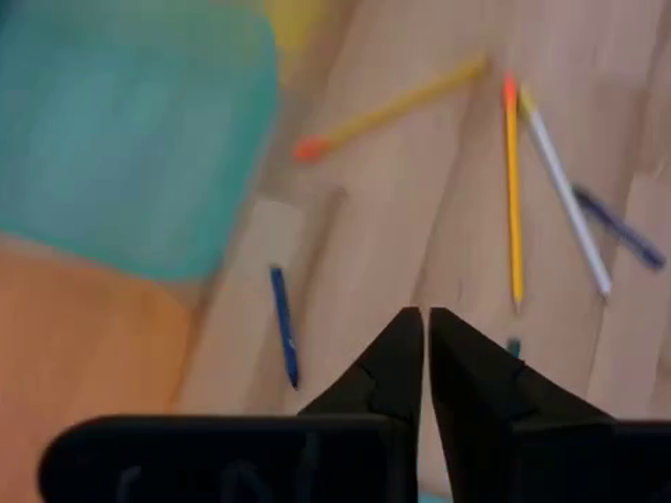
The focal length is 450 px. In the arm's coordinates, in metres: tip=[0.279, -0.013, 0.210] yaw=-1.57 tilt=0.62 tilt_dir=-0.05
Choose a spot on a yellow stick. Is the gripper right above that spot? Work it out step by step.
Yellow stick: pixel (318, 144)
Going straight down, the gripper lands at: (394, 366)
Error right in the picture ≈ -0.058 m
Error up in the picture ≈ 0.163 m
Picture right, in the arm's axes = (cos(yaw), sin(yaw)) = (cos(-1.57), sin(-1.57)) = (0.001, -1.000)
Picture up, in the arm's axes = (-sin(yaw), cos(yaw)) = (1.000, 0.001)
Move = error right · picture right + error up · picture up = -0.058 · (0.001, -1.000) + 0.163 · (1.000, 0.001) = (0.163, 0.058) m
Target = tip + move = (0.279, -0.013) + (0.163, 0.058) = (0.442, 0.045) m
Distance to move = √(0.163² + 0.058²) = 0.173 m
Lined up (within 0.02 m)? 0.173 ≥ 0.02, so no
